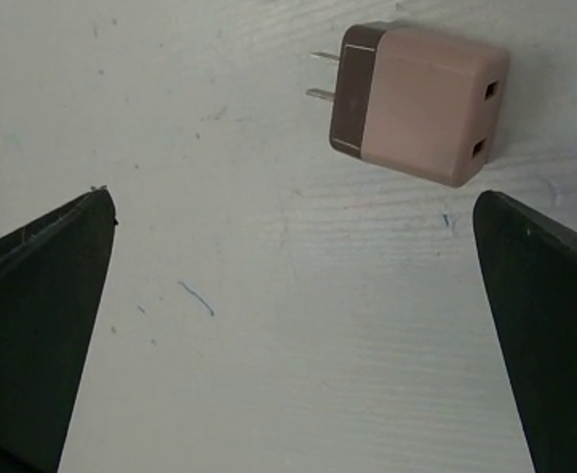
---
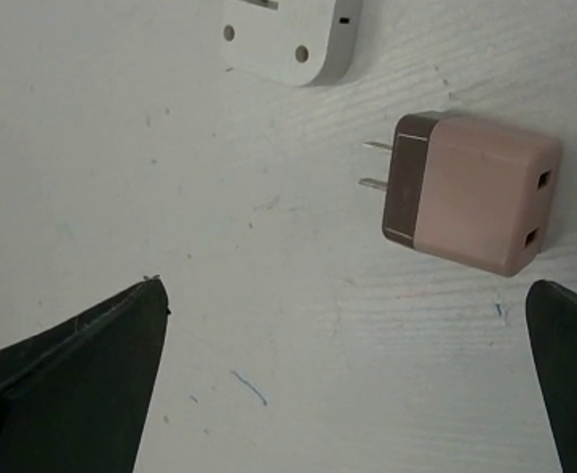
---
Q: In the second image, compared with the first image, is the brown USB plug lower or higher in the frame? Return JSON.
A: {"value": "lower"}
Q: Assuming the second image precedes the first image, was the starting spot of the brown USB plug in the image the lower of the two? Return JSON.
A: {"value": "yes"}
